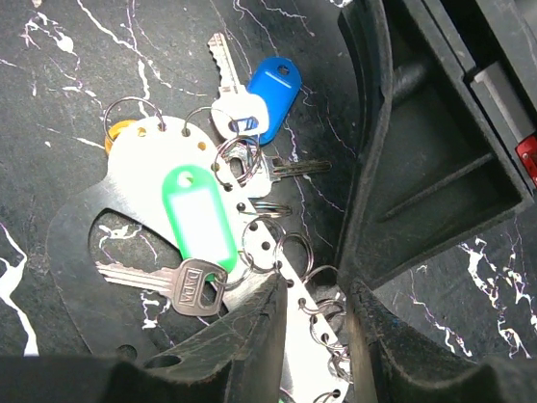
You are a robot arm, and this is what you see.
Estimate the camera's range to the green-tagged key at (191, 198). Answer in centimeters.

17.0 centimeters.

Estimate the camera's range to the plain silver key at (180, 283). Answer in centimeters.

17.0 centimeters.

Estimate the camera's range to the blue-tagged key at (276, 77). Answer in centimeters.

19.9 centimeters.

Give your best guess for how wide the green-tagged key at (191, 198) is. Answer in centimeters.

2.2 centimeters.

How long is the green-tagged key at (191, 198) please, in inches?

1.6 inches.

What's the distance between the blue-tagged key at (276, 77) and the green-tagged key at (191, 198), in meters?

0.074 meters.

